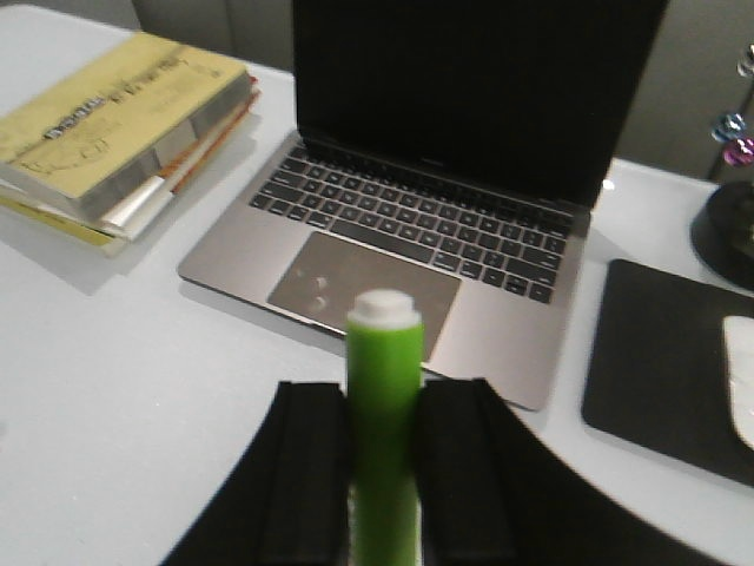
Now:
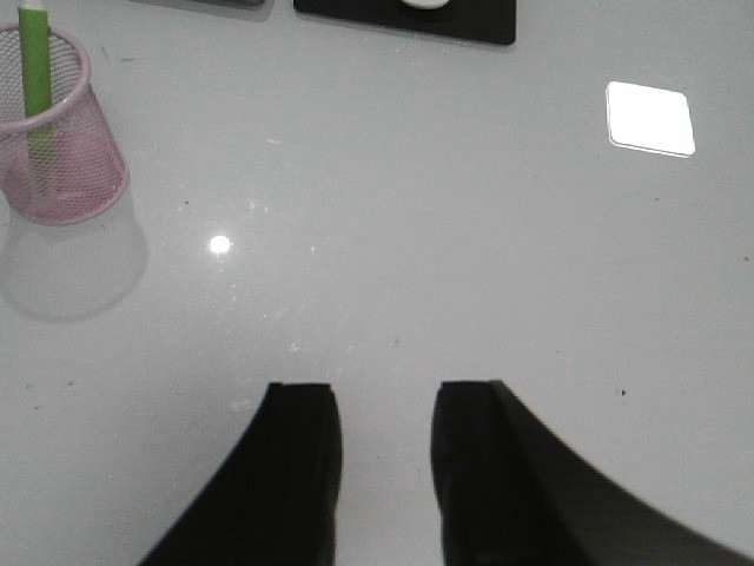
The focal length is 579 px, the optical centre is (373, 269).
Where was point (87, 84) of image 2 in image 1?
out of view
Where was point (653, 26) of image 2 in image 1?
out of view
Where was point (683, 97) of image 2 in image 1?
out of view
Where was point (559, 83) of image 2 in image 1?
out of view
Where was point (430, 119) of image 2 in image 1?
out of view
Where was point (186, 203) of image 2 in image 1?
out of view
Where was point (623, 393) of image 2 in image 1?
out of view
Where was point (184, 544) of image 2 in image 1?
on the gripper
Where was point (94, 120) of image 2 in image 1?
out of view
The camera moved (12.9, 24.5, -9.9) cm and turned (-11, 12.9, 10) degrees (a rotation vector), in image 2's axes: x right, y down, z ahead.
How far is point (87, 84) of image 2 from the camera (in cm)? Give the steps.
Match in image 1: out of view, so can't triangulate
Depth ≈ 34.1 cm
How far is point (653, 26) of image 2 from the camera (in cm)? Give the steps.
Match in image 1: out of view, so can't triangulate
Depth ≈ 57.5 cm
